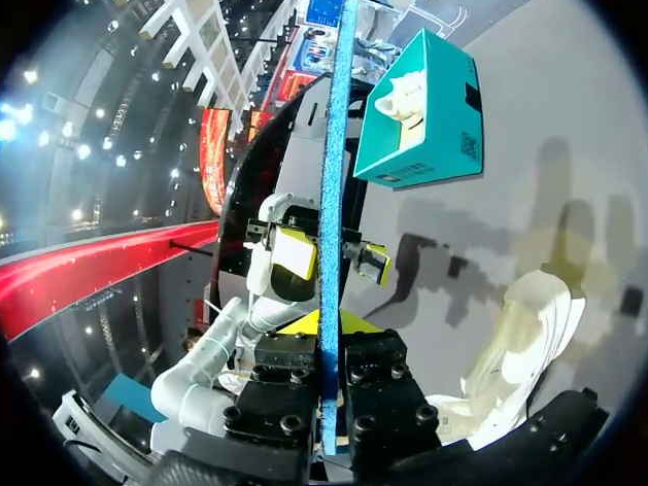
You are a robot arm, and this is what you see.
The spot at column 203, row 203 sits 5.89 metres from the camera.
Out of the spot at column 200, row 83 and the spot at column 468, row 100, closest to the camera is the spot at column 468, row 100.
The spot at column 166, row 144 has a depth from the camera of 4.38 metres.
Comparing the spot at column 176, row 221 and the spot at column 363, row 375, the more distant object is the spot at column 176, row 221.
The camera's distance to the spot at column 209, row 157 comes out to 5.39 metres.
The spot at column 203, row 203 lies at a distance from the spot at column 200, row 83 of about 3.80 metres.
